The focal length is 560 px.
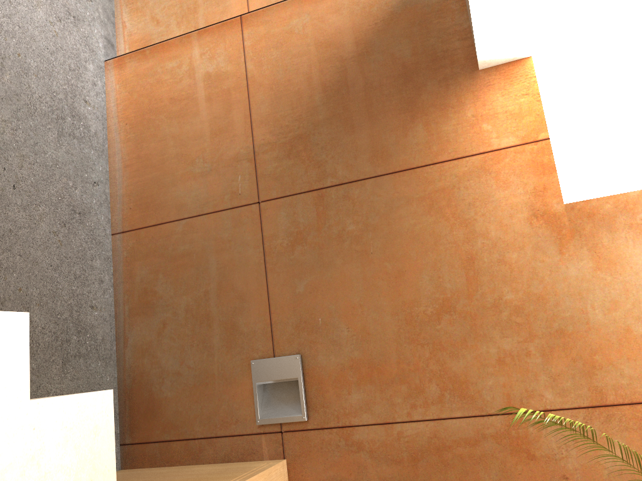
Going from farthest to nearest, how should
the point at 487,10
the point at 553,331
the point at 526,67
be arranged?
1. the point at 526,67
2. the point at 553,331
3. the point at 487,10

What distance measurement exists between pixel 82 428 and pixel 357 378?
1156 millimetres

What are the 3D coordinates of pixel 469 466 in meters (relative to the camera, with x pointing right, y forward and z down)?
(0.53, 1.99, 0.81)

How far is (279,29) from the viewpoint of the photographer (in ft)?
8.40

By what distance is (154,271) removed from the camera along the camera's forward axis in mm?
2574

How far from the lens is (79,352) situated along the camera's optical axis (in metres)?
2.36

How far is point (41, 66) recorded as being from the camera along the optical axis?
245 cm

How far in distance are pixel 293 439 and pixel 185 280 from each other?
0.84 metres

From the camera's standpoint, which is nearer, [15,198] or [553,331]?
[553,331]

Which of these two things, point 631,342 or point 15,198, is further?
point 15,198

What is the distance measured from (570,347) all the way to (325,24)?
1.68 meters

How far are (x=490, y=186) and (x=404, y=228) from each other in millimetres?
366

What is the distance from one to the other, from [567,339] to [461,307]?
38cm

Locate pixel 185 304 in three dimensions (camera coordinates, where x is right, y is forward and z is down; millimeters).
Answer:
(-605, 2492, 285)

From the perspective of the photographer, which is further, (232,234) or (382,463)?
(232,234)

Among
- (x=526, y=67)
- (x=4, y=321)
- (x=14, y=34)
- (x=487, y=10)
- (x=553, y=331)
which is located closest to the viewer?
(x=4, y=321)

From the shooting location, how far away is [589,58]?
223 cm

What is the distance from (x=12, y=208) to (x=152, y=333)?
0.79 m

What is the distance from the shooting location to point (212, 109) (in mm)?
2612

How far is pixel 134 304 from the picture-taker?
2583mm

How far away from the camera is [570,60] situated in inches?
87.8

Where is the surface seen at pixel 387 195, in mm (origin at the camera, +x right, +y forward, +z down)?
(271, 2259, -182)

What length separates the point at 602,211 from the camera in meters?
1.99
